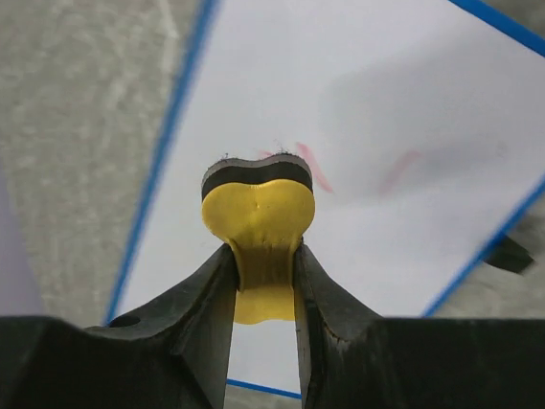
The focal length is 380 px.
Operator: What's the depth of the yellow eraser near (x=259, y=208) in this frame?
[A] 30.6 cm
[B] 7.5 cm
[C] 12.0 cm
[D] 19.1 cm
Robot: C
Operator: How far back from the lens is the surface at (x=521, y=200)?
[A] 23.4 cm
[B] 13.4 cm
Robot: A
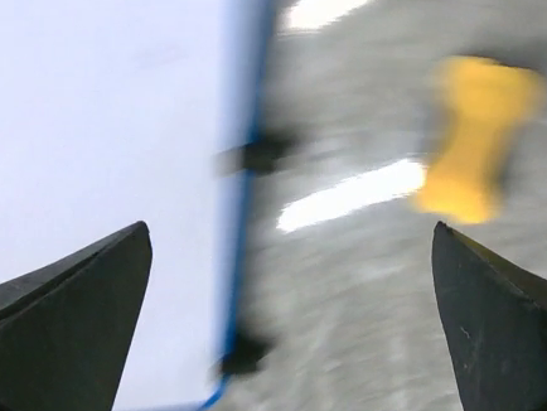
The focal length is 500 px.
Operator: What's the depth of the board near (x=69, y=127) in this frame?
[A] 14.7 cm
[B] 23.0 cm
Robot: B
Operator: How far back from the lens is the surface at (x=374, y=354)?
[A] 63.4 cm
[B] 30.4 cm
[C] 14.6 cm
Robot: B
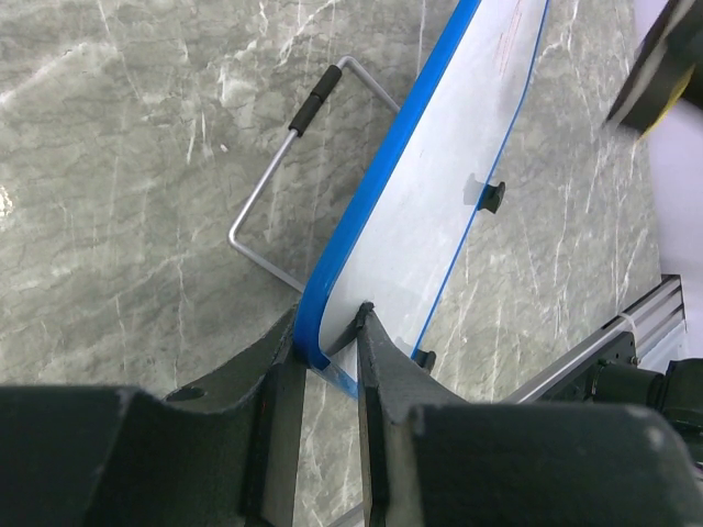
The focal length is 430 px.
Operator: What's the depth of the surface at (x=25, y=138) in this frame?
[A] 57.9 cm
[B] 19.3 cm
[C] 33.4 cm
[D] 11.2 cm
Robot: B
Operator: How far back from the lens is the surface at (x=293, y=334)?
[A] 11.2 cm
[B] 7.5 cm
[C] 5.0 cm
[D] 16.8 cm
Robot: A
